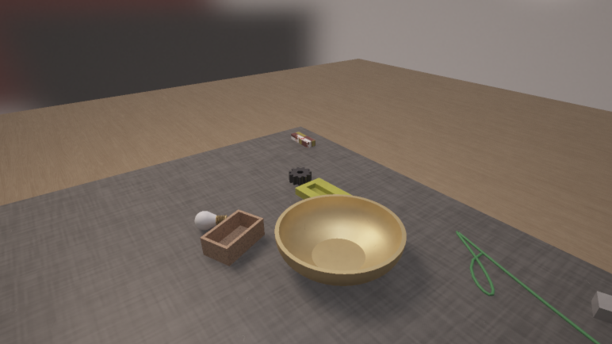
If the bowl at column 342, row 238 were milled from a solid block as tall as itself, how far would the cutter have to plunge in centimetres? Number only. 4.2
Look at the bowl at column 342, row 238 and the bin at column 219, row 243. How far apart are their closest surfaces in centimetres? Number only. 3.1
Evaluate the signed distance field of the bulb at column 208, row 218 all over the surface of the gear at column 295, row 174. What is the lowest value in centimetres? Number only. 14.4
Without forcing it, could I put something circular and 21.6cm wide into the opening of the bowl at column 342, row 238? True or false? False
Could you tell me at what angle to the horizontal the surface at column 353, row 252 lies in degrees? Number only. 0
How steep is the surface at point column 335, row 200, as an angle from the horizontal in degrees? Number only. 82
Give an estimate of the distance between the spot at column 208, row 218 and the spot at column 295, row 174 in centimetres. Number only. 17.6
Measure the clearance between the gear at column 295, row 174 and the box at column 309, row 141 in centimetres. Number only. 11.9
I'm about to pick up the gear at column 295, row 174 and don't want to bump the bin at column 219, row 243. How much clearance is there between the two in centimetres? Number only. 13.5
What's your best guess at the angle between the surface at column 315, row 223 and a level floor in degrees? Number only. 35
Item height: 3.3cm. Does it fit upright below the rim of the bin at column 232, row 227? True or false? False
